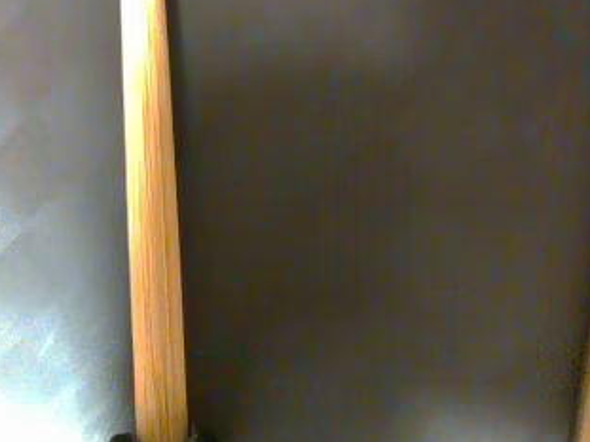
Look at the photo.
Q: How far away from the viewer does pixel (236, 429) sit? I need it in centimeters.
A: It's about 10 cm away.
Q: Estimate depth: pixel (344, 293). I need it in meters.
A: 0.10 m, roughly.
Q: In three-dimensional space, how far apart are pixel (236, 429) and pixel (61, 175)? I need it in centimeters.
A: About 5 cm apart.
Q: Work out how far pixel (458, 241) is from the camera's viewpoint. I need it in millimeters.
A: It's roughly 95 mm from the lens.
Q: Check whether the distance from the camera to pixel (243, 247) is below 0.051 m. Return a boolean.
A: False
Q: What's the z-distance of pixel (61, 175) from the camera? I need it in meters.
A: It's about 0.09 m away.
